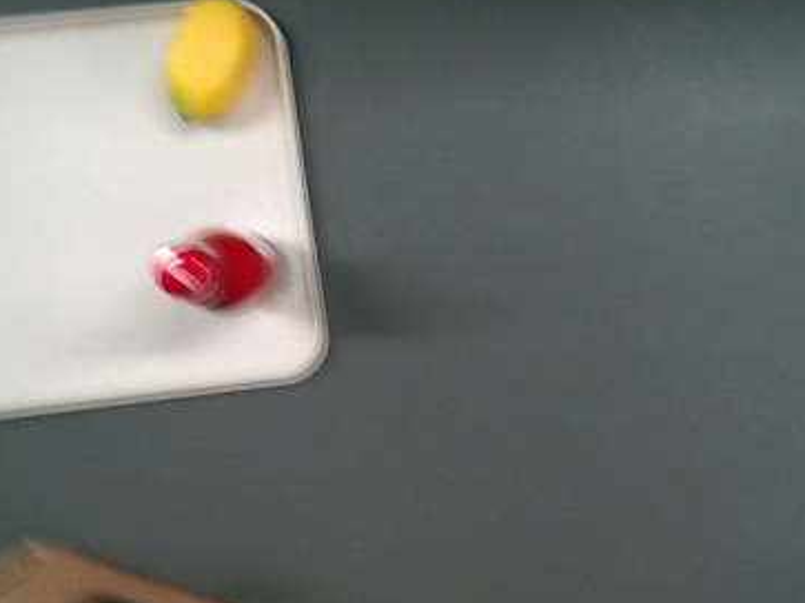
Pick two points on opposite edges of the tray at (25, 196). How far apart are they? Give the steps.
Actual span ≈ 27.4 cm
Edge pixels: (35, 16), (77, 408)
Apparent span = sqrt((77 - 35)^2 + (408 - 16)^2) = 394 px
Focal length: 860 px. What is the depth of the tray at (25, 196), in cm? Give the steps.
Distance from the camera = focal length * actual span / apparent span = 860 * 27.4 / 394 = 59.8 cm
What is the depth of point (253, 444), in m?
0.635
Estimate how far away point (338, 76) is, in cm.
60.6
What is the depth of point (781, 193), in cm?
64.3
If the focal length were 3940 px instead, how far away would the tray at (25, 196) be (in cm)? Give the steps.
Distance from the camera = focal length * actual span / apparent span = 3940 * 27.4 / 394 = 274.0 cm
